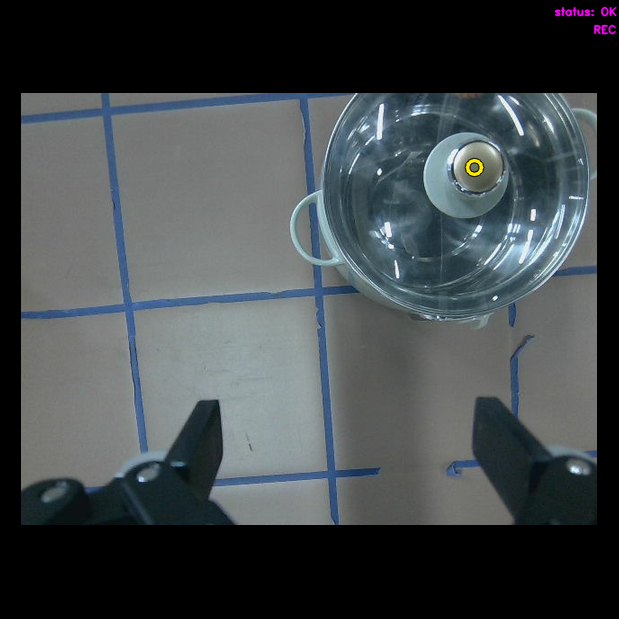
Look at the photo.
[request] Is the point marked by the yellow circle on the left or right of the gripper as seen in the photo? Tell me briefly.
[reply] Easy: right.
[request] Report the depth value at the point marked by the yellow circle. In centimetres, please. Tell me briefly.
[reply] Approximately 31.4 cm.
